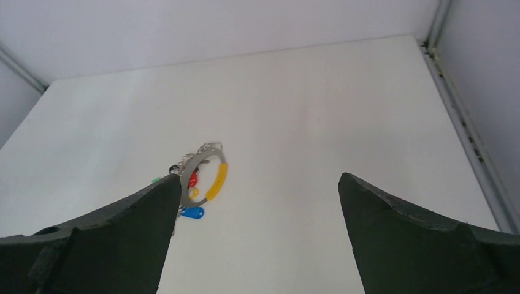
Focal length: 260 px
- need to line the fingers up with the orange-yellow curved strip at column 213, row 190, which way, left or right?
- left
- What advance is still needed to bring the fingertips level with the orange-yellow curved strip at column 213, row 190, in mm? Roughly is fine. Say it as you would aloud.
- one hundred seventy-three millimetres
